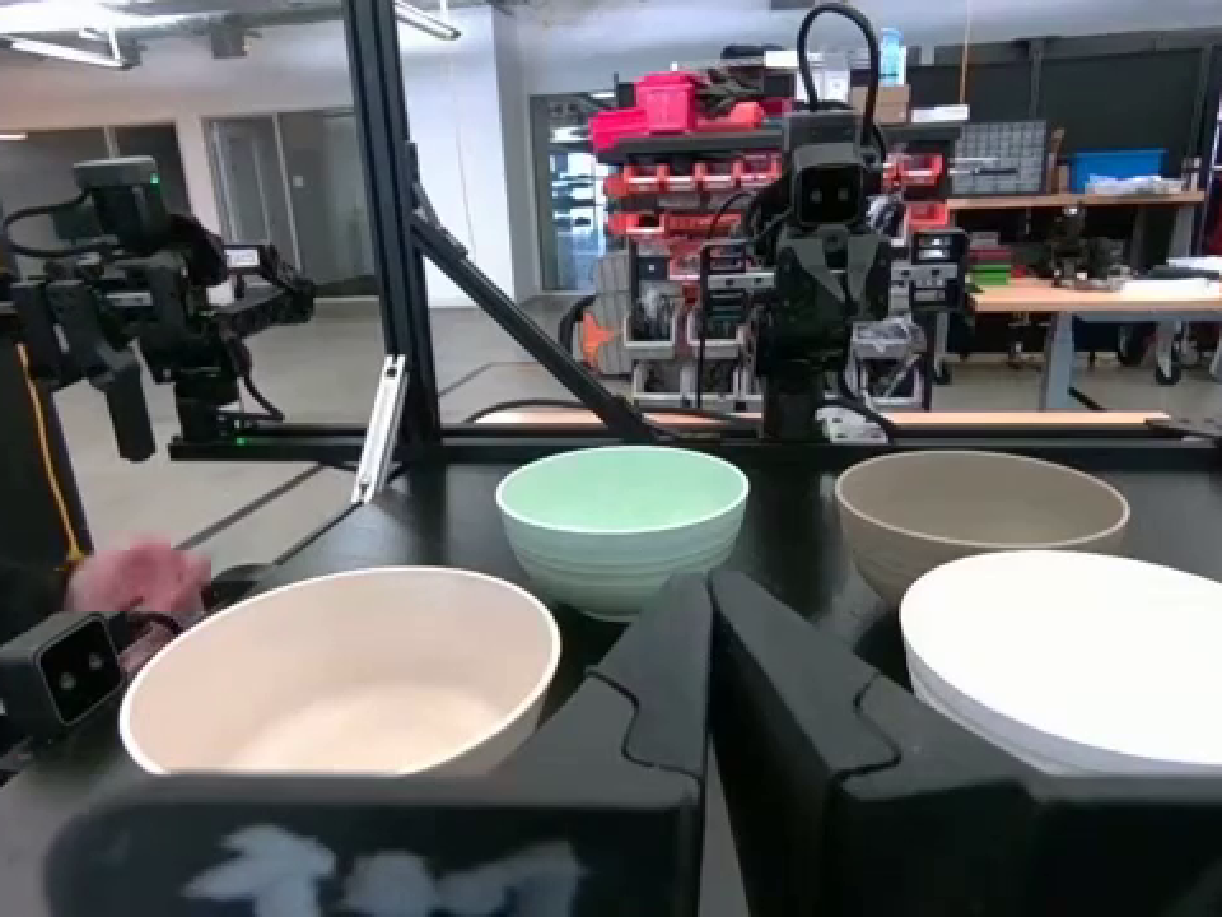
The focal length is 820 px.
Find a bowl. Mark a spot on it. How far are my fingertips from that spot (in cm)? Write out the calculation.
Where the fingertips would meet: at (701, 600), depth ~ 10.9 cm
Bowl: at (372, 671), depth ~ 40.8 cm
Ahead = object depth - fingertip depth = 40.8 - 10.9 = 29.9 cm
Right of the fingertips ~ -13.4 cm
Down from the fingertips ~ 8.6 cm
Straight-line distance = sqrt(ahead**2 + right**2 + down**2) = sqrt(29.9**2 + (-13.4)**2 + 8.6**2) = 33.9 cm
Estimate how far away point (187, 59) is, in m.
4.72
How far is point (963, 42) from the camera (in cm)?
373.0
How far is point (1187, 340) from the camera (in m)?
3.36
